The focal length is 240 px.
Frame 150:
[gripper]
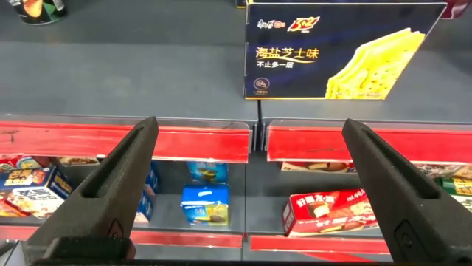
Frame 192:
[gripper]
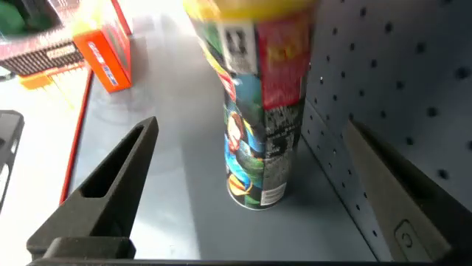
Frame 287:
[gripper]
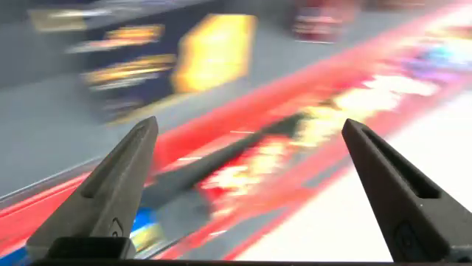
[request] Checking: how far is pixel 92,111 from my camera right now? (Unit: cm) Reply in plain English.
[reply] Along the camera's viewing axis, pixel 92,111 is 25.8 cm out.
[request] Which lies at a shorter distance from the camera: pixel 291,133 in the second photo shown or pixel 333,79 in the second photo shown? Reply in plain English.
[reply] In the depth comparison of pixel 291,133 in the second photo shown and pixel 333,79 in the second photo shown, the closer one is pixel 291,133 in the second photo shown.
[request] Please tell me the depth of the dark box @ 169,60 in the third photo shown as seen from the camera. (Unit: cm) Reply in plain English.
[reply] Relative to the camera, the dark box @ 169,60 in the third photo shown sits at a depth of 22.9 cm.
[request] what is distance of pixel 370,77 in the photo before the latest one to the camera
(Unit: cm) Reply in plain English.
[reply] Relative to the camera, pixel 370,77 in the photo before the latest one sits at a depth of 17.3 cm.
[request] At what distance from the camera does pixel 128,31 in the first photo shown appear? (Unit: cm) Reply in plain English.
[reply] The range from the camera to pixel 128,31 in the first photo shown is 35.5 cm.
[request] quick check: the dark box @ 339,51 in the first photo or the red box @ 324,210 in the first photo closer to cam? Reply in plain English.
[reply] Looking at the dark box @ 339,51 in the first photo and the red box @ 324,210 in the first photo, the camera sits closer to the dark box.
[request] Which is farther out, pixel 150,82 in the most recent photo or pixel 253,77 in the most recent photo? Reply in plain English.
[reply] Of pixel 150,82 in the most recent photo and pixel 253,77 in the most recent photo, the more distant from the viewpoint is pixel 253,77 in the most recent photo.
